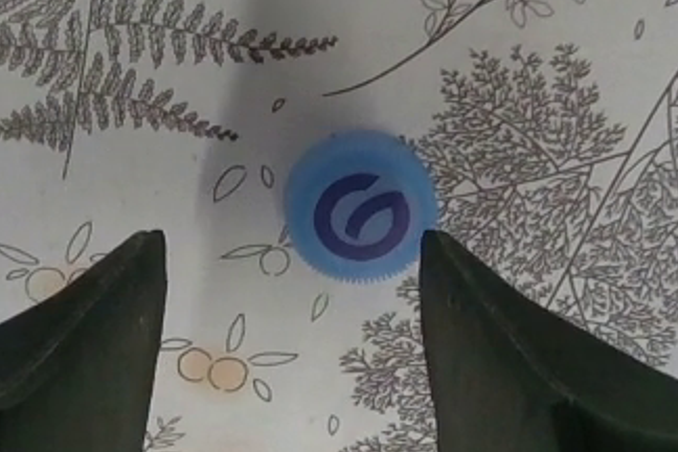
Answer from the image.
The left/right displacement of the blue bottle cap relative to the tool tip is 1.4 centimetres right.
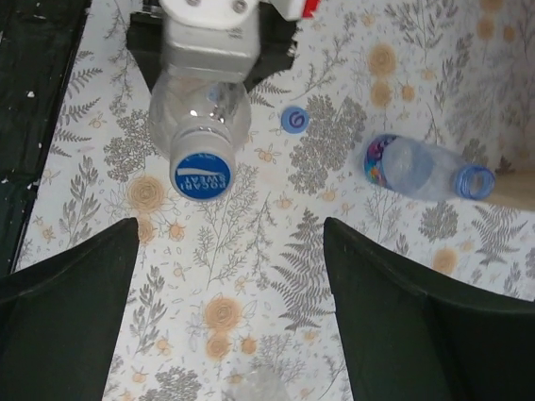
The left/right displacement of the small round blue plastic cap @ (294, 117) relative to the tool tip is 7.1 centimetres right.
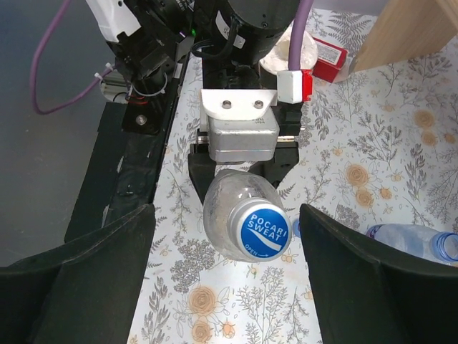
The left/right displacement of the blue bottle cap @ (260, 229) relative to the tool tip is 1.7 centimetres right.
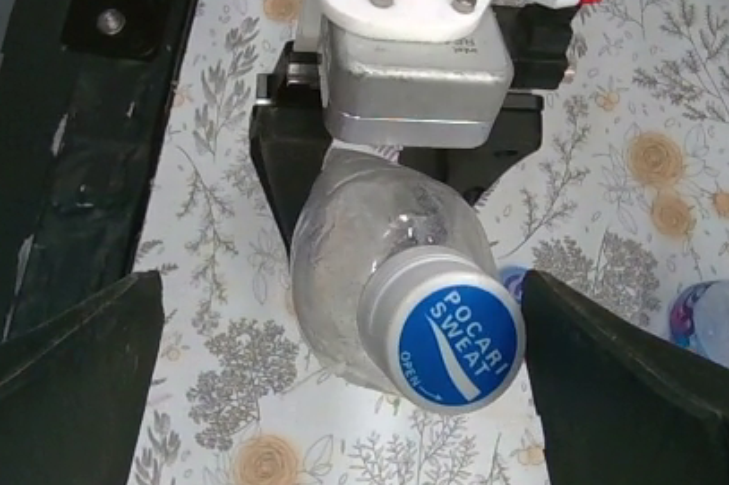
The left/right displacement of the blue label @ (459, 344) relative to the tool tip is 2.4 centimetres right.
